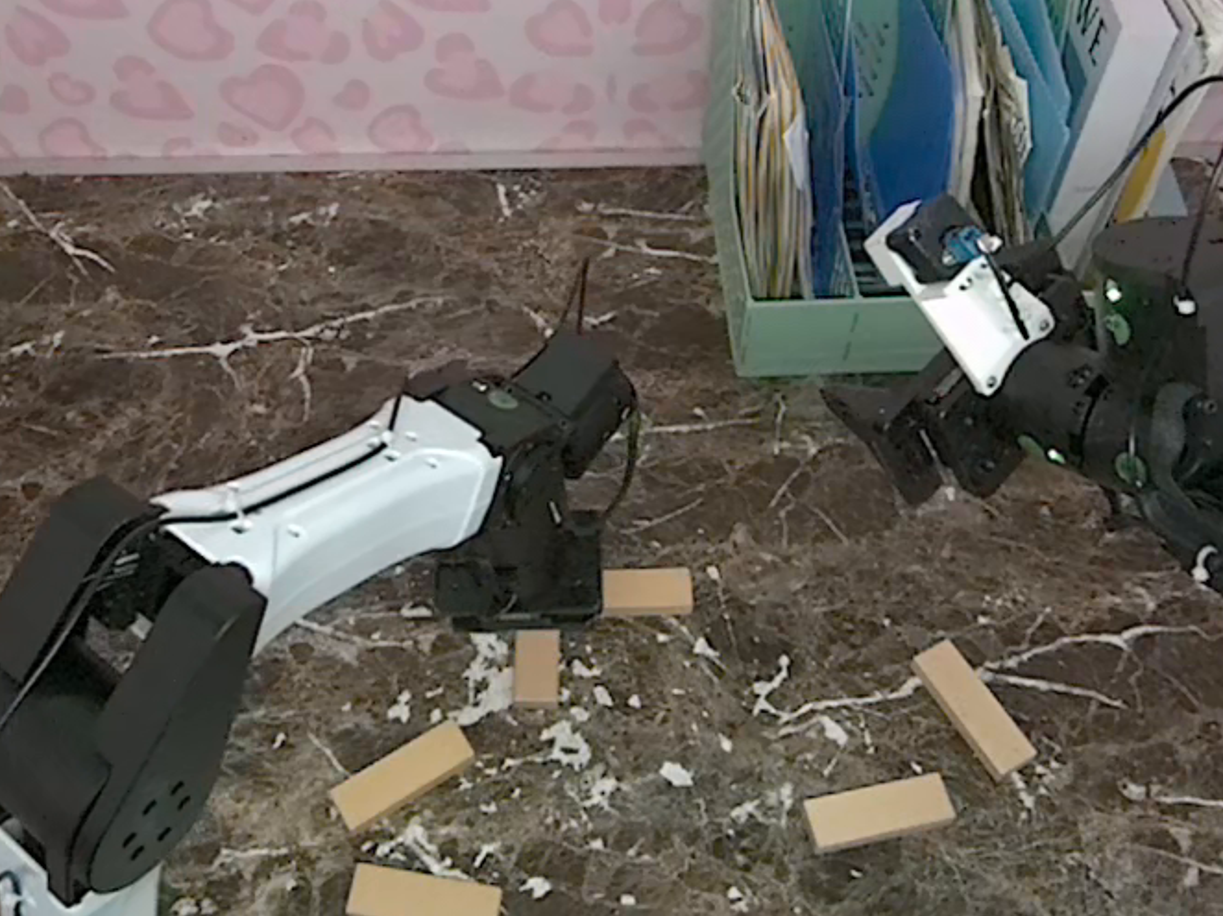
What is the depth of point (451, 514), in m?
0.647
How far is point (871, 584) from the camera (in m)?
0.974
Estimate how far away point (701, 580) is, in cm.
97.4
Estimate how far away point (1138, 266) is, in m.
0.563
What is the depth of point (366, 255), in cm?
117.4
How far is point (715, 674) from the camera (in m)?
0.931
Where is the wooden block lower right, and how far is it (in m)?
(908, 806), 0.869 m
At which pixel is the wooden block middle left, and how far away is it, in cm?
(387, 783), 87.9 cm
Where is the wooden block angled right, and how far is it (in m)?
(991, 726), 0.892 m
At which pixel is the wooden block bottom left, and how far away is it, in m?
(416, 898), 0.830 m
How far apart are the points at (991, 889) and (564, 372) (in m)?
0.419
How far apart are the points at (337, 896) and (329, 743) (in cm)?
9.7
